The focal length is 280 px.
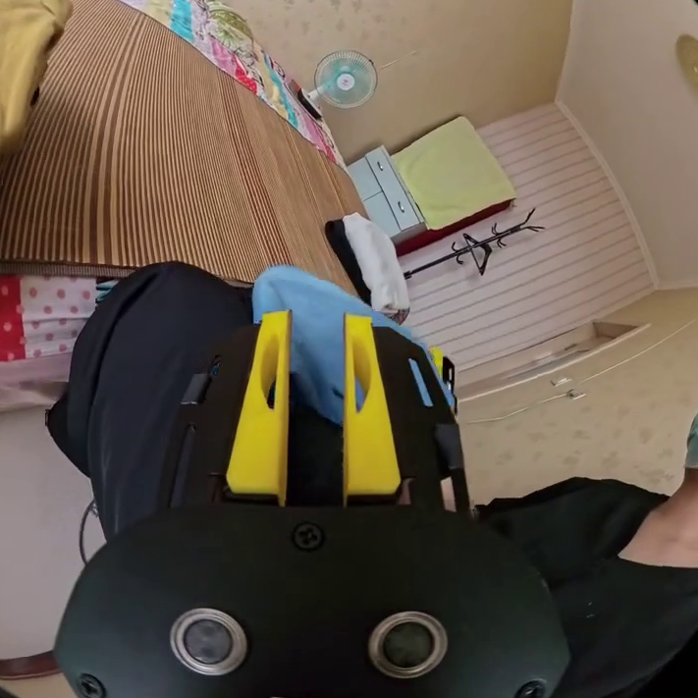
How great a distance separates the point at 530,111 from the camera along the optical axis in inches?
91.57

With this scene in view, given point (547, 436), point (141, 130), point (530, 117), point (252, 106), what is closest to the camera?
point (141, 130)

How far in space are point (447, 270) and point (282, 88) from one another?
8.538ft

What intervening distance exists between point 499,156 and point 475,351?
96.98 inches

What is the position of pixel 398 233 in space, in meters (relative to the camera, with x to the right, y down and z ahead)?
(0.524, -1.180, 2.691)

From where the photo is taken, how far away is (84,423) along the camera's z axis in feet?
0.64

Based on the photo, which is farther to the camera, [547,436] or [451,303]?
[451,303]

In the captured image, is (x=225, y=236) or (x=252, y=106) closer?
(x=225, y=236)

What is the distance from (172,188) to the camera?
0.37 m

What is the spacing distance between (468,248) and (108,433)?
10.750 feet

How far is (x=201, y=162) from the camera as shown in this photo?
0.45 metres

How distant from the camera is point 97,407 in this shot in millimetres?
193

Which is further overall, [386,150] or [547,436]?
[386,150]

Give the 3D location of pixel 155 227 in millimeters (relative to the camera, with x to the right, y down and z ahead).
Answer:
(-294, -182, 332)

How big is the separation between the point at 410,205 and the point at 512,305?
166.3cm

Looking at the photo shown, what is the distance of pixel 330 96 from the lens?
1416mm

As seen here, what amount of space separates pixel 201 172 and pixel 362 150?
2957 mm

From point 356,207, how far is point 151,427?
4.999 ft

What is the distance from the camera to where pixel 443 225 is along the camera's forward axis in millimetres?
2751

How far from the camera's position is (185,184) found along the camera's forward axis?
0.40 metres

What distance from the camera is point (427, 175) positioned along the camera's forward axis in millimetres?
2682

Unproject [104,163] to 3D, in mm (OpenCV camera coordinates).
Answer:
(-371, -277, 254)

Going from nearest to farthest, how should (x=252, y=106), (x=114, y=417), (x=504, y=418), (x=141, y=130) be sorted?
(x=114, y=417) < (x=141, y=130) < (x=252, y=106) < (x=504, y=418)
